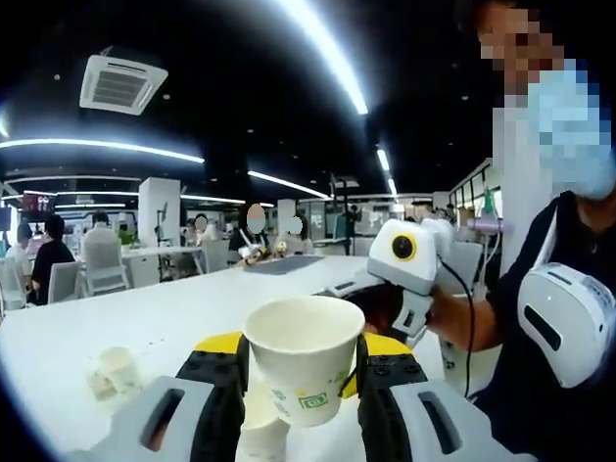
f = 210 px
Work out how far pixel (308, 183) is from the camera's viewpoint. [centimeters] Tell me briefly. Pixel (308, 183) sits 552.9 centimeters from the camera.
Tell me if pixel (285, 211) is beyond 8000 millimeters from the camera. nope
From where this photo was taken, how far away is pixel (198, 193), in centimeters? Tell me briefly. Pixel (198, 193) is at a depth of 507.9 centimeters.
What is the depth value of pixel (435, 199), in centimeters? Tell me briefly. The depth of pixel (435, 199) is 547.4 centimeters.
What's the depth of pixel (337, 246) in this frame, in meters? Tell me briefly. In camera coordinates, pixel (337, 246) has a depth of 2.110 meters.
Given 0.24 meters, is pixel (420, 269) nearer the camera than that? yep
